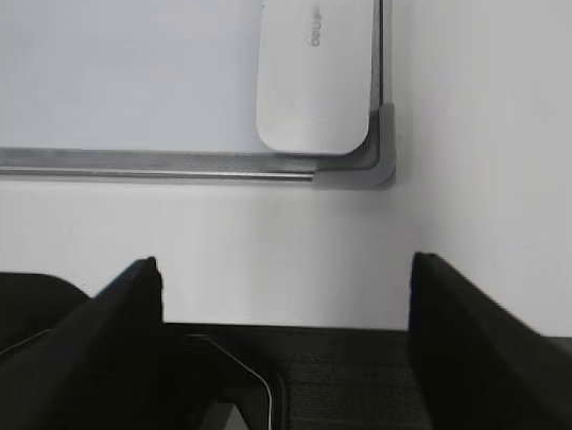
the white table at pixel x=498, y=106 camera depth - 30.4 cm
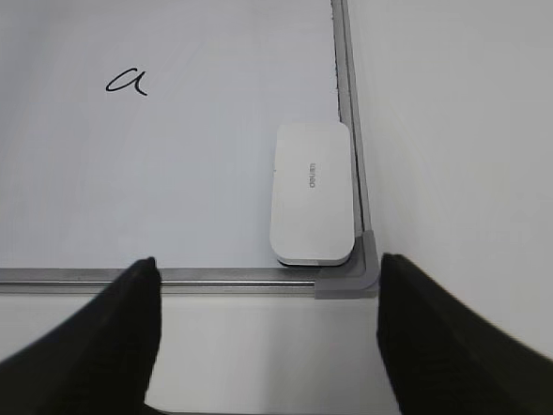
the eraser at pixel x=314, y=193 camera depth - 34.5 cm
